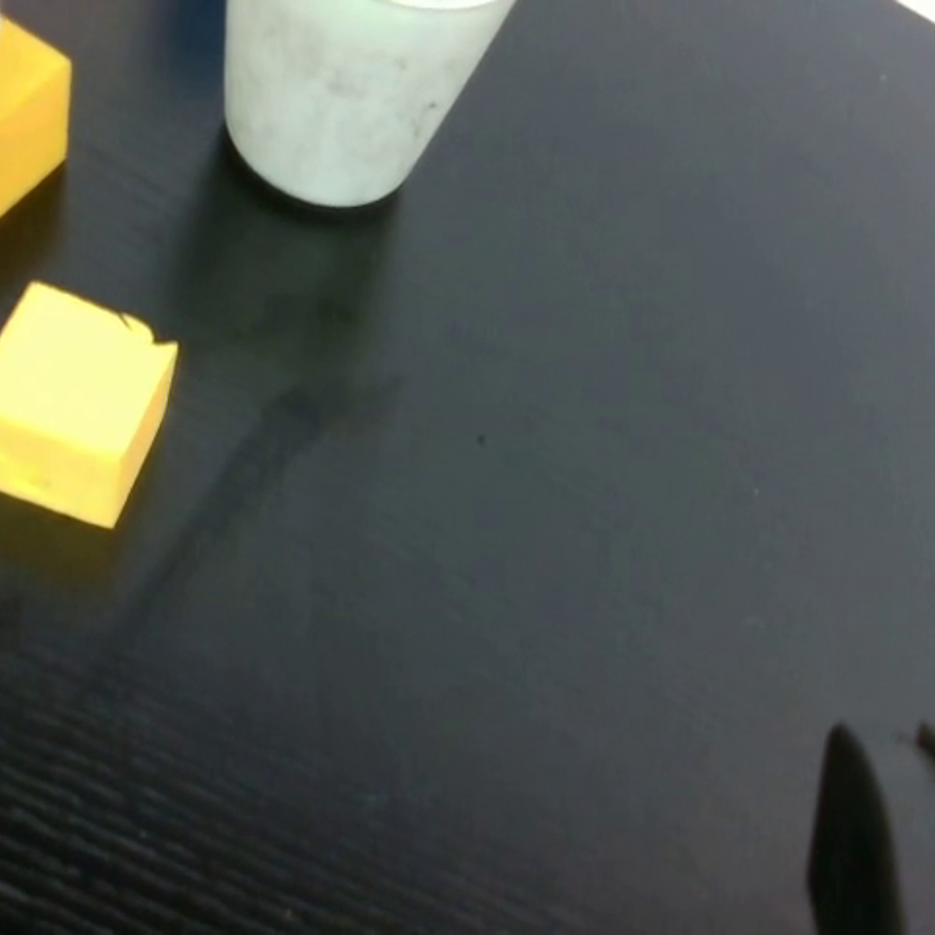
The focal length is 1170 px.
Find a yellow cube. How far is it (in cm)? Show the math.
Pixel: (63, 404)
Opposite edges: (26, 500), (100, 309)
Span in the image = sqrt((100 - 26)**2 + (500 - 309)**2) = 205 px
Physical span ~ 5.1 cm
Depth = focal length * physical span / span in the image = 1170 * 5.1 / 205 = 29.1 cm
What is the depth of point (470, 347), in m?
0.367
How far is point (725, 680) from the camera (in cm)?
34.1
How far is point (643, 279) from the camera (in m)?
0.407
